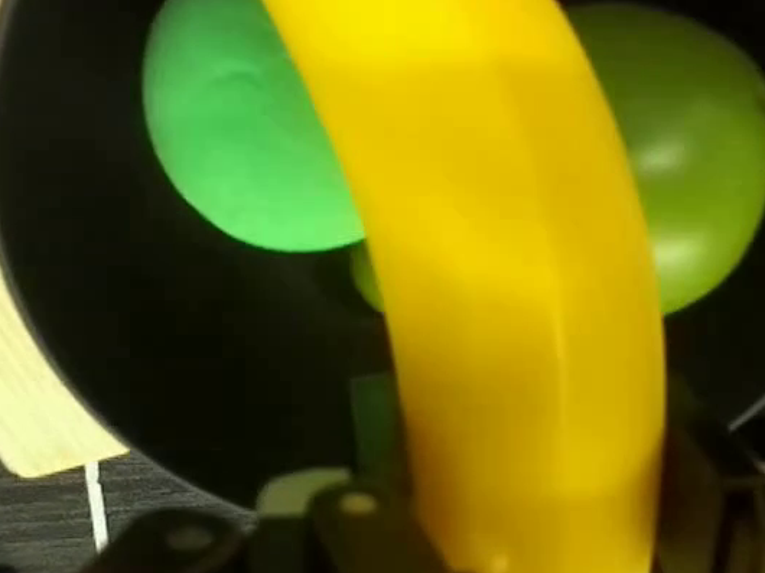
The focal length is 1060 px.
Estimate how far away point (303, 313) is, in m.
0.277
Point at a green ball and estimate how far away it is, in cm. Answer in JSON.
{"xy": [246, 113], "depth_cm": 21.3}
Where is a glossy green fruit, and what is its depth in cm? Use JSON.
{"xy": [693, 147], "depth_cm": 22.7}
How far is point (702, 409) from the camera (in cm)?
15.8
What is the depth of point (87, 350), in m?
0.223
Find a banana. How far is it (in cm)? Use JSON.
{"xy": [505, 186], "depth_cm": 13.3}
